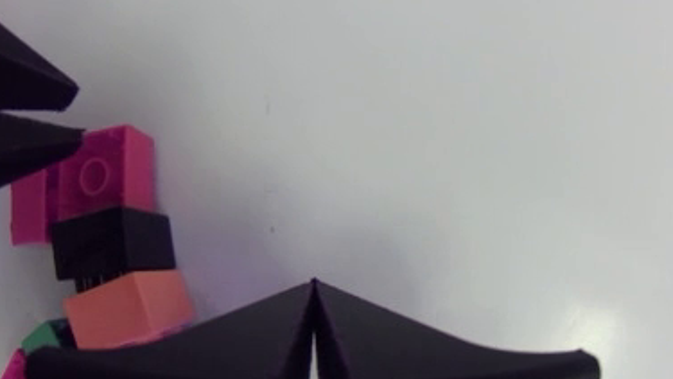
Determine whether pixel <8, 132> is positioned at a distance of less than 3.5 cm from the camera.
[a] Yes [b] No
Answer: b
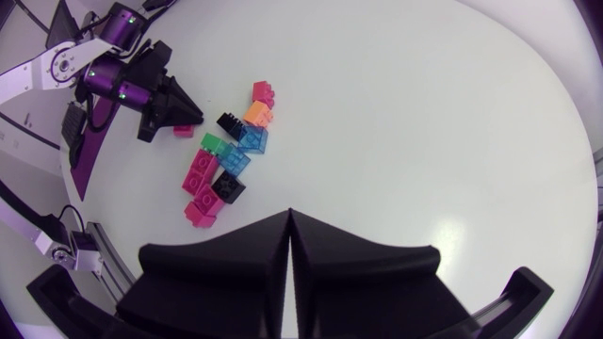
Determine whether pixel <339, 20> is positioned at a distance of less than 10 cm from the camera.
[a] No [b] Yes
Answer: a
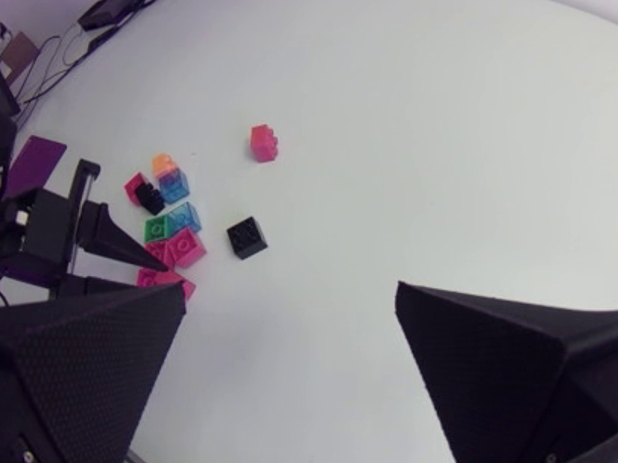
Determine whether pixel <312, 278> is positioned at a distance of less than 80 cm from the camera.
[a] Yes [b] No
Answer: a
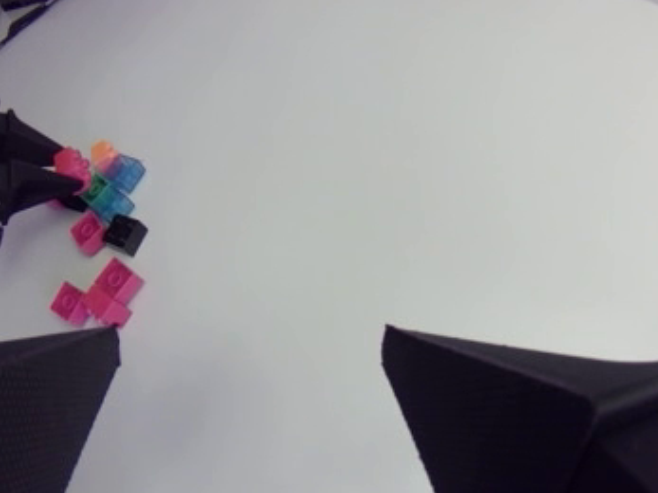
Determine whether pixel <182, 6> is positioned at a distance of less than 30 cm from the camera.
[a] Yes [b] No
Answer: b
